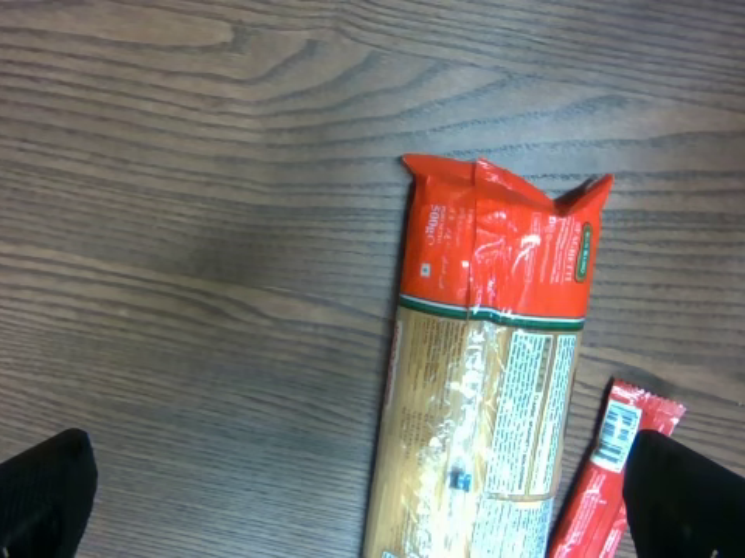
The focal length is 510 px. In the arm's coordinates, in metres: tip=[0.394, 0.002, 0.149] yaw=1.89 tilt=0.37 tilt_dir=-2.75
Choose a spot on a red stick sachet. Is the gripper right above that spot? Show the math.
Red stick sachet: pixel (590, 532)
Where the gripper would land: (359, 321)
Offset right in the picture ≈ 0.116 m
Offset up in the picture ≈ -0.102 m
Picture right, in the arm's axes = (cos(yaw), sin(yaw)) = (cos(1.89), sin(1.89)) = (-0.314, 0.949)
Picture up, in the arm's axes = (-sin(yaw), cos(yaw)) = (-0.949, -0.314)
Move = offset right × picture right + offset up × picture up = 0.116 × (-0.314, 0.949) + (-0.102) × (-0.949, -0.314) = (0.060, 0.142) m
New position = tip + move = (0.394, 0.002) + (0.060, 0.142) = (0.454, 0.144) m
Distance to move = √(0.060² + 0.142²) = 0.154 m
Lined up (within 0.02 m)? 0.154 ≥ 0.02, so no
